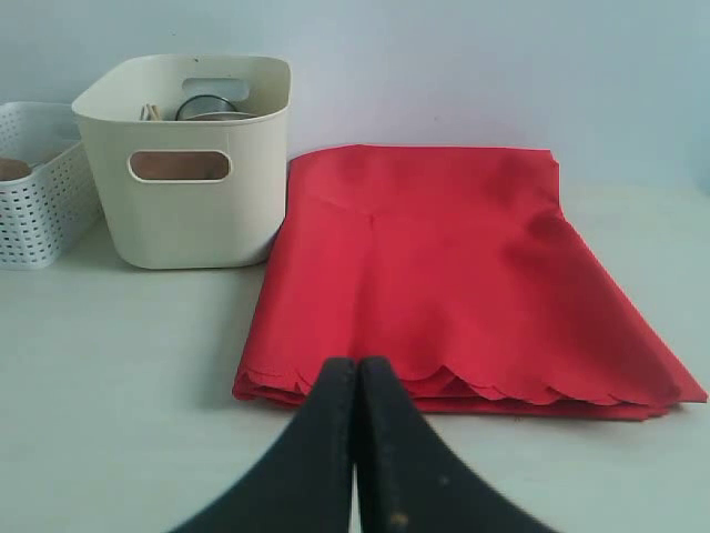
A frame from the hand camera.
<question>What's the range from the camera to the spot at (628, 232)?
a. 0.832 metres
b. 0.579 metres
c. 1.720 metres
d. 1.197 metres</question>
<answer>b</answer>
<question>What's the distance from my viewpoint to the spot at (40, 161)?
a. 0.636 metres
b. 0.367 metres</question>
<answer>a</answer>
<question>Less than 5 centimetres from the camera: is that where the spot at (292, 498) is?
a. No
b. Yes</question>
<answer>a</answer>
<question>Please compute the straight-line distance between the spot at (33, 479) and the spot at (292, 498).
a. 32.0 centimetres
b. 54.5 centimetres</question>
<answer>a</answer>
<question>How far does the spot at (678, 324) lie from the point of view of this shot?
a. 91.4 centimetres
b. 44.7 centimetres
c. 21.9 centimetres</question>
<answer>b</answer>
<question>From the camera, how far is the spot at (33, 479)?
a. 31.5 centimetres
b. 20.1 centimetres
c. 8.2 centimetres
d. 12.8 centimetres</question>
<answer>a</answer>
